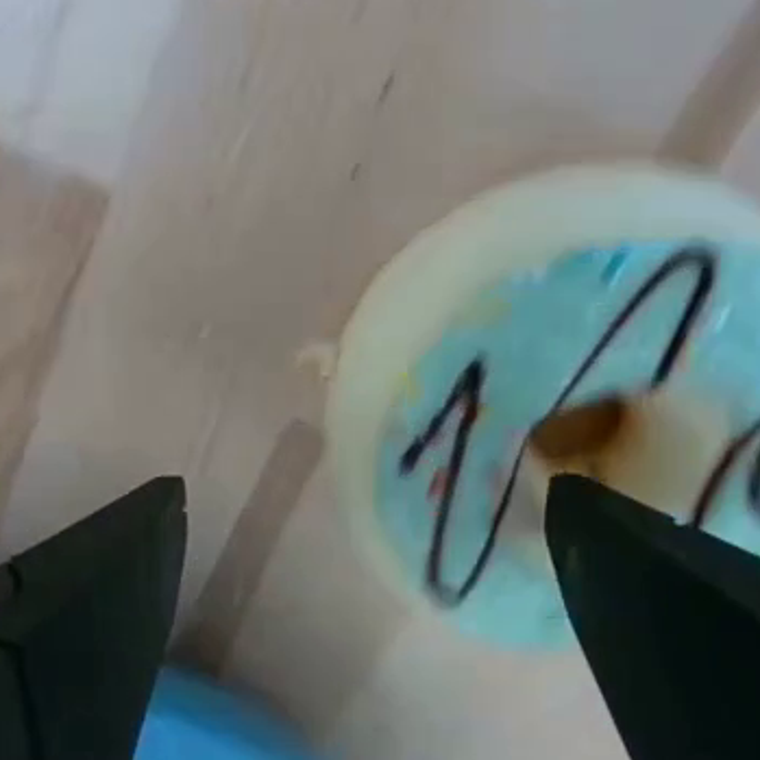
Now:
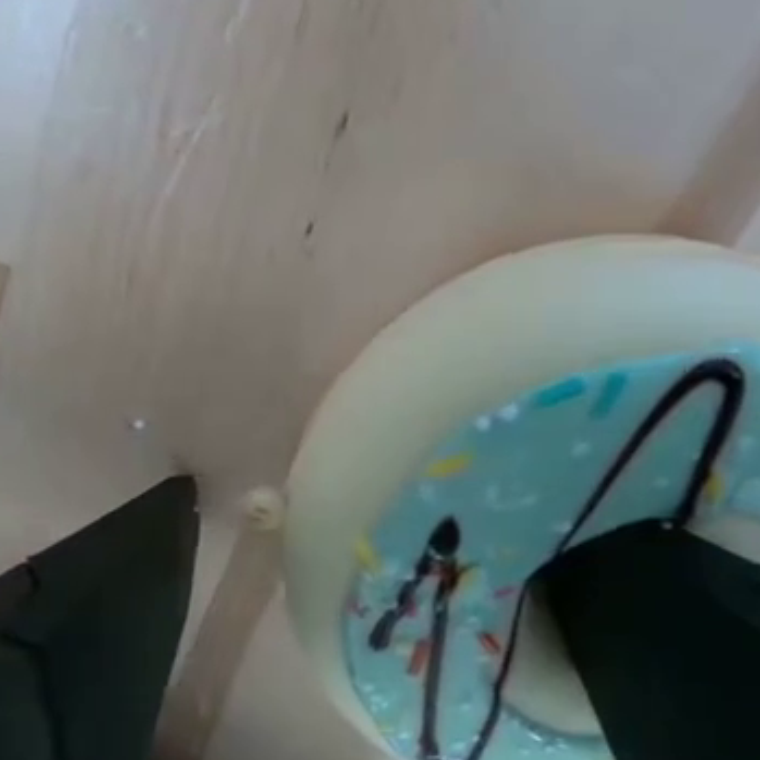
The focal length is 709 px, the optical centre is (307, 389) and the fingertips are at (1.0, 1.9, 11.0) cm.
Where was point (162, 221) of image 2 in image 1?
[237, 159]
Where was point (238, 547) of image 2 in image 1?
[281, 439]
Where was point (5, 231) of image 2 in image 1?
[108, 164]
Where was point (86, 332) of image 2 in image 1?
[166, 250]
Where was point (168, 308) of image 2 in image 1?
[236, 233]
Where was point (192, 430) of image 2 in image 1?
[249, 332]
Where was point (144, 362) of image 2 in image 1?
[211, 274]
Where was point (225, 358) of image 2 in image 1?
[280, 272]
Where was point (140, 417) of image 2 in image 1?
[206, 320]
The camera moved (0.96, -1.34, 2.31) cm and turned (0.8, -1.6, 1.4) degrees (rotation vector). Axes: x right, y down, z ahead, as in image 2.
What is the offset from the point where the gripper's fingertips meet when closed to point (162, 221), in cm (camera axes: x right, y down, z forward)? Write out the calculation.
Same point in image 1: (237, 159)
Lens distortion: small
Corrected for the turn = (237, 159) rotated by (-0.8, 1.6, -1.4) degrees = (252, 172)
Parallax in x = 252 - 162 = 90 px
Pixels from centre = 252 - 307 = -55 px
Depth = (focal length · move right - pixels from centre · move ahead) / parallax = (709 · 0.96 - (-55) · 2.31) / 90 = (680.64 - (-127.05)) / 90 = 807.69 / 90 = 9.0 cm
Right of the camera = (x - centre x) · depth / focal length = (162 - 307) · 9.0 / 709 = -1.8 cm
Down from the camera = (y - centre y) · depth / focal length = (221 - 389) · 9.0 / 709 = -2.1 cm
Offset = (right, down, depth) - fingertips = (-1.8, -2.1, 9.0) - (1.0, 1.9, 11.0) = (-2.8, -4.0, -2.0) cm
Would the fingertips close on that exact spot? no
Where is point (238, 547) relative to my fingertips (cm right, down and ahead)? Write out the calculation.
Same point in image 1: (281, 439)
Lens distortion: small
Corrected for the turn = (281, 439) rotated by (-0.8, 1.6, -1.4) degrees = (302, 449)
Parallax in y = 449 - 547 = -98 px
Pixels from centre = 449 - 389 = 60 px
Depth = (focal length · move down - pixels from centre · move ahead) / parallax = (709 · (-1.34) - 60 · 2.31) / (-98) = (-950.06 - 138.6) / (-98) = -1088.66 / (-98) = 11.1 cm
Right of the camera = (x - centre x) · depth / focal length = (238 - 307) · 11.1 / 709 = -1.1 cm
Down from the camera = (y - centre y) · depth / focal length = (547 - 389) · 11.1 / 709 = 2.5 cm
Offset = (right, down, depth) - fingertips = (-1.1, 2.5, 11.1) - (1.0, 1.9, 11.0) = (-2.1, 0.6, 0.1) cm
Would the fingertips close on that exact spot? maybe
